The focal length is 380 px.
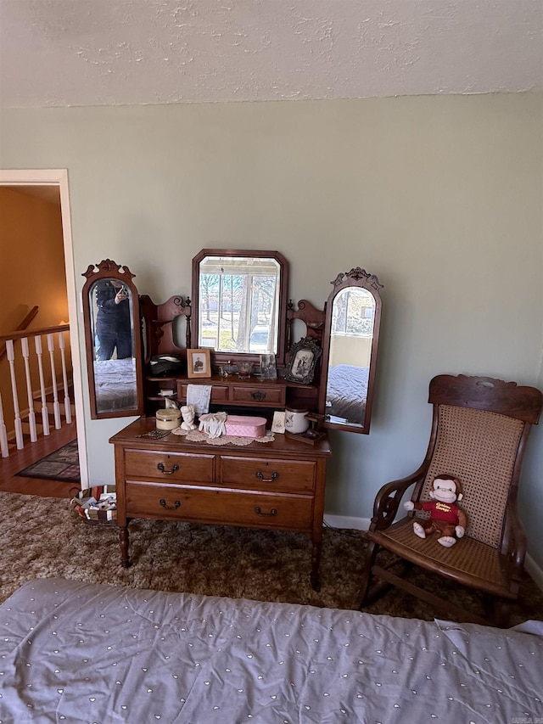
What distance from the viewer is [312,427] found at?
6.86 ft

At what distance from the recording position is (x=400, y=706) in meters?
0.83

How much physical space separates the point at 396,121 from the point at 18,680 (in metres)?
2.64

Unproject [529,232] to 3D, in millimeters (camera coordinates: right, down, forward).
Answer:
(1379, -690, 2059)

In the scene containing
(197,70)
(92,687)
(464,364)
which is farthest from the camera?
(464,364)

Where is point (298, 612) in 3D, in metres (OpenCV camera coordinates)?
(0.08, 0.71, 1.10)

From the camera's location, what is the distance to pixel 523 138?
1992mm

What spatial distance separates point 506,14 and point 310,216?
44.0 inches

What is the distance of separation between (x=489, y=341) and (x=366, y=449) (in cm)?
95

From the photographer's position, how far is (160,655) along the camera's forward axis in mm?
928

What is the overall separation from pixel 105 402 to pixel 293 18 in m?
1.98

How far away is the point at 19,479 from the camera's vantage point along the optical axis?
9.85ft

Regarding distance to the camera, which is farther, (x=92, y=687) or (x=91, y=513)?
(x=91, y=513)

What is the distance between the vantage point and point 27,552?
2191mm

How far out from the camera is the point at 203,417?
209 cm

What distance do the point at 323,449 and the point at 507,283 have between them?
4.51ft

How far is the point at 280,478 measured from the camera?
6.27 feet

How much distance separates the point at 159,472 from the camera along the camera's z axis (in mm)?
1977

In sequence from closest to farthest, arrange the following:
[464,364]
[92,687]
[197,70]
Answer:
[92,687]
[197,70]
[464,364]

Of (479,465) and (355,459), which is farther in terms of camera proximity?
(355,459)

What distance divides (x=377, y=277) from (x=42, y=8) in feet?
5.99

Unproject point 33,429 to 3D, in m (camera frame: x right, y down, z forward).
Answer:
(-2.24, 0.63, 3.62)
